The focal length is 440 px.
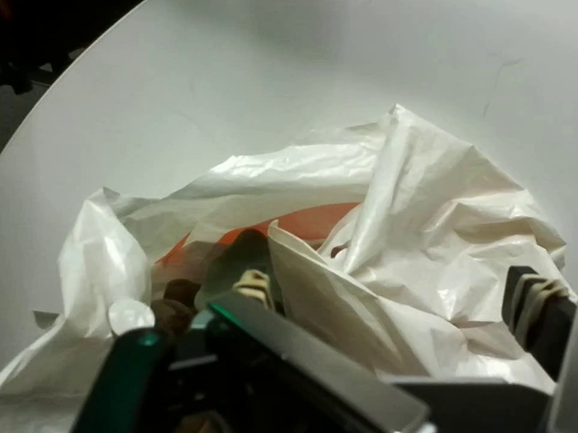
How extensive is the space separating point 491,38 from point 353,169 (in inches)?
5.01

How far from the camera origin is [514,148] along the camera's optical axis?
0.284 meters

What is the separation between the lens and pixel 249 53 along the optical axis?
30.2cm

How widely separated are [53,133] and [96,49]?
6.9cm

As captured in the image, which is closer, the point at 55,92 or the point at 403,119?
the point at 403,119

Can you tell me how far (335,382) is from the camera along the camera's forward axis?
0.275 ft

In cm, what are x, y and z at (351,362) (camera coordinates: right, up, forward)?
(1.3, -3.0, 8.9)

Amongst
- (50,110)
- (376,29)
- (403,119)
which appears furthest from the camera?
(50,110)

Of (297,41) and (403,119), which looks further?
(297,41)

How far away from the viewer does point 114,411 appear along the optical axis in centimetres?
8.1

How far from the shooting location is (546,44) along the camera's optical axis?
27.1cm

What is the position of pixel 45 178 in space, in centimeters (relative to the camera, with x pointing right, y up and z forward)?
(-18.2, 2.9, 33.8)

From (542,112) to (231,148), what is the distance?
20.7cm

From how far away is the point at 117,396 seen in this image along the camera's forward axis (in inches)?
3.37

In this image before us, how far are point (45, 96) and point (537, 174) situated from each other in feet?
1.134

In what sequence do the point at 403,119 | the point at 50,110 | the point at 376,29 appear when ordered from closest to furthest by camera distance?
the point at 403,119 → the point at 376,29 → the point at 50,110

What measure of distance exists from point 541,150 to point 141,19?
0.282 m

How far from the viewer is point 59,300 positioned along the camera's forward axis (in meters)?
0.355

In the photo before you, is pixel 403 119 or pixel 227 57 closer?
pixel 403 119

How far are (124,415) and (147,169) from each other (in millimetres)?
266

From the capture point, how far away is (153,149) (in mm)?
323

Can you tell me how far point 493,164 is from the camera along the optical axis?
26.8 cm

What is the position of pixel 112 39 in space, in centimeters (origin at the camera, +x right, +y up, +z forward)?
(-12.2, 12.3, 31.2)
